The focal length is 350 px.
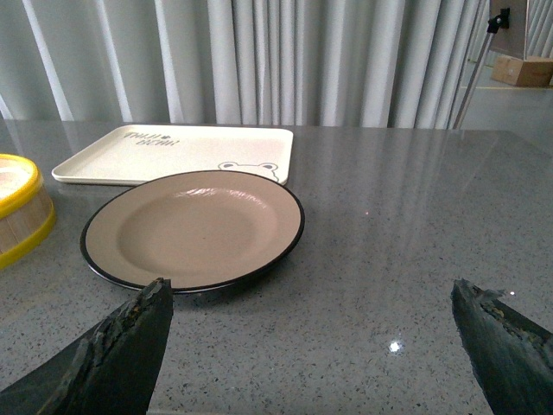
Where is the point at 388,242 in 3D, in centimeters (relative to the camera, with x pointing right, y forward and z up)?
(13.0, 40.0, -3.6)

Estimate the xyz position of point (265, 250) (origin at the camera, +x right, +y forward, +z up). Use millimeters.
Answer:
(-11, 336, -37)

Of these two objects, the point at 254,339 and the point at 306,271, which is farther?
the point at 306,271

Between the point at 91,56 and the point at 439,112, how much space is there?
0.796 meters

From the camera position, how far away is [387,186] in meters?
0.525

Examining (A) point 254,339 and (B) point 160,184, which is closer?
(A) point 254,339

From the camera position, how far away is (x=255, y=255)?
0.335m

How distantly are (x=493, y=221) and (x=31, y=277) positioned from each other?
539mm

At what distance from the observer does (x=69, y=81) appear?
771 millimetres

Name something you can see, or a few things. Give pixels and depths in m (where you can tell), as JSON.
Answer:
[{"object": "plate", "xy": [194, 229], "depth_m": 0.385}, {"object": "cardboard box", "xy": [520, 69]}, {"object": "tray", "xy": [176, 151], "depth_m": 0.642}]

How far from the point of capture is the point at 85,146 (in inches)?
26.52

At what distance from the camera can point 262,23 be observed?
673mm

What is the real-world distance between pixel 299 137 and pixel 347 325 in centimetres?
49.6

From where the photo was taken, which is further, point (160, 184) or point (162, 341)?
point (160, 184)

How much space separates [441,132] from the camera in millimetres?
736

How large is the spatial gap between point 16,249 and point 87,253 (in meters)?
0.130

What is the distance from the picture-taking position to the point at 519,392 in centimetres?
7.5

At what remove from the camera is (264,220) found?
1.278 ft
